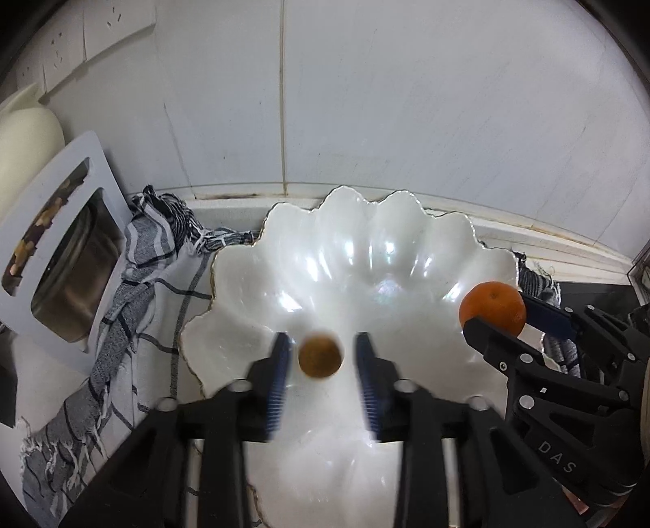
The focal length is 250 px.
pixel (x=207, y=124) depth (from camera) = 18 centimeters
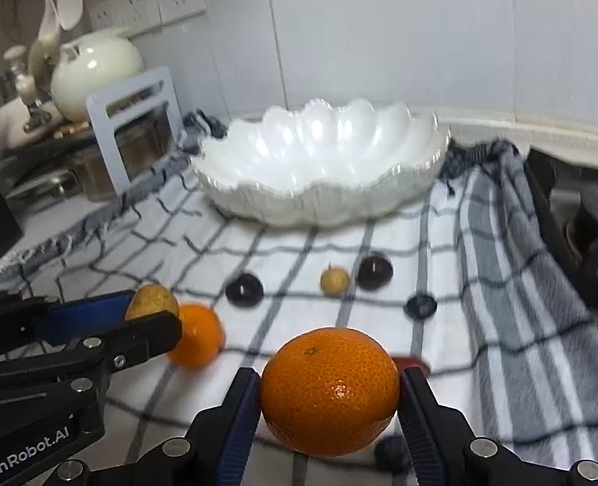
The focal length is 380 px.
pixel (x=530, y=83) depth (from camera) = 41 centimeters
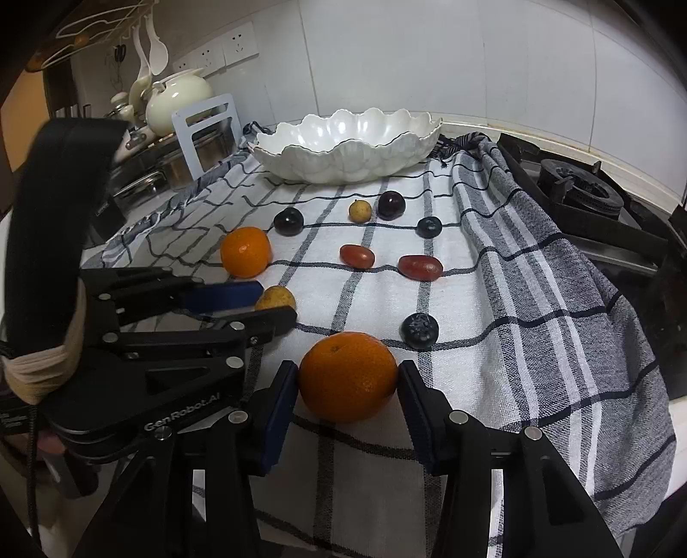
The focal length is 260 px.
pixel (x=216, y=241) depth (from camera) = 26 centimeters
